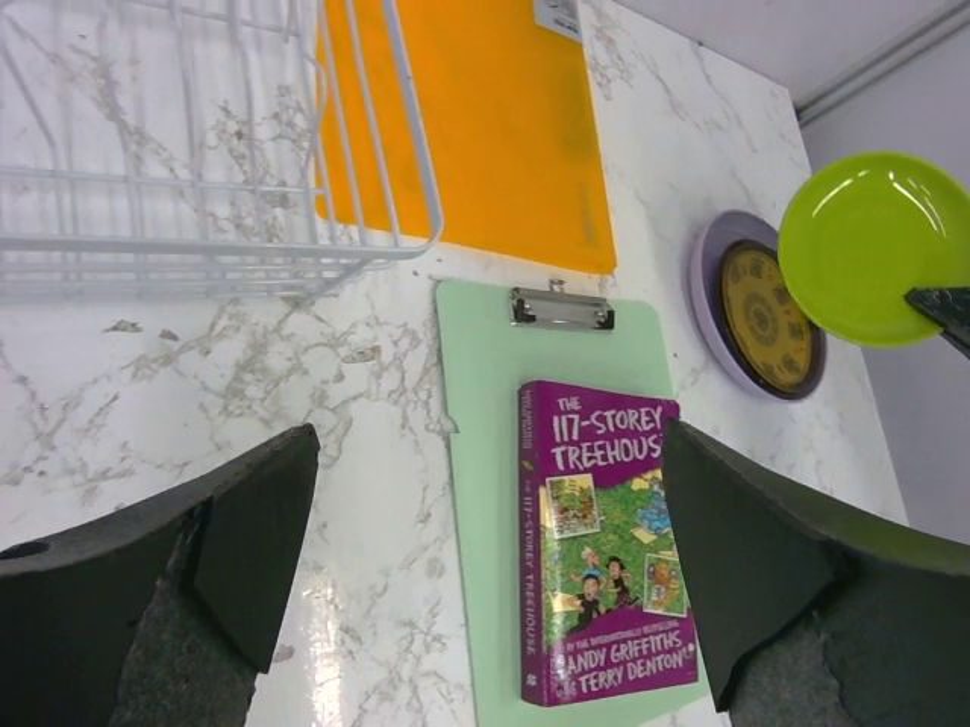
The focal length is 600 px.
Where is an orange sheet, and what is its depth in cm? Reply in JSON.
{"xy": [503, 84], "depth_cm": 48.3}
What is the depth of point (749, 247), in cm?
58.9
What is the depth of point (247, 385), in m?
0.322
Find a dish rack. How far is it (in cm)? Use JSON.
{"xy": [162, 155], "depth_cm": 33.0}
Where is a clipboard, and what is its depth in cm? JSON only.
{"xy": [506, 340], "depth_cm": 42.2}
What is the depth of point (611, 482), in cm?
40.7
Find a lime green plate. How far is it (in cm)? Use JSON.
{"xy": [873, 230], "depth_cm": 46.3}
